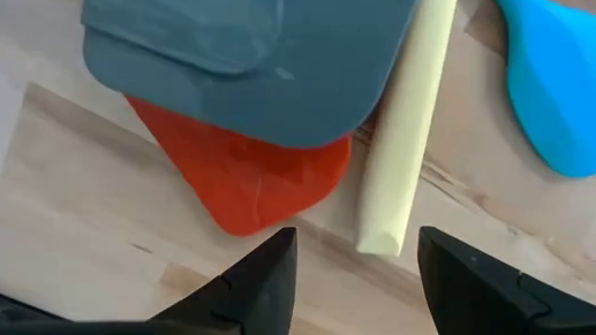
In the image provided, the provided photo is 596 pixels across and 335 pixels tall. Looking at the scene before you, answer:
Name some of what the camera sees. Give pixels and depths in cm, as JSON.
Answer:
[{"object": "grey spatula blade", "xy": [240, 51], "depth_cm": 10.8}, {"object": "red spatula blade", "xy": [257, 182], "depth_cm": 13.3}, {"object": "blue spatula", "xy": [574, 94], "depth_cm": 12.1}]

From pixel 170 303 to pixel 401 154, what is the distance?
0.389 feet

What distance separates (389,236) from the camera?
0.447 feet

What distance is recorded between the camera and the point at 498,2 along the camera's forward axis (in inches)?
4.63

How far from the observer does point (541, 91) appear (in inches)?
4.80

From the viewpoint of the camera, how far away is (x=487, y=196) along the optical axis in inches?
5.65

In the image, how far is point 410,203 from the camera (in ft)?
0.44

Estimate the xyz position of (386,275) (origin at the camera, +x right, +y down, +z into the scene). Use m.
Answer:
(0.038, 0.047, 0.158)

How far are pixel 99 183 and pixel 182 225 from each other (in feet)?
0.11

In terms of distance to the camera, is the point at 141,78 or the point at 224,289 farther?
the point at 141,78

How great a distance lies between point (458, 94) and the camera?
13.1cm

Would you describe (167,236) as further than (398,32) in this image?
Yes

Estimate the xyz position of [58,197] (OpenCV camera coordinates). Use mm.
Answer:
(-93, 12, 151)

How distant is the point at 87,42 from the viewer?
11.3 cm

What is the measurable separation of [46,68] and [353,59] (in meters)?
0.10

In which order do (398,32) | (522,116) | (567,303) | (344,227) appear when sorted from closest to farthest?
(567,303), (398,32), (522,116), (344,227)

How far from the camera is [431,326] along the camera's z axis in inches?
6.55

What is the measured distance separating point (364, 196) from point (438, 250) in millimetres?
51
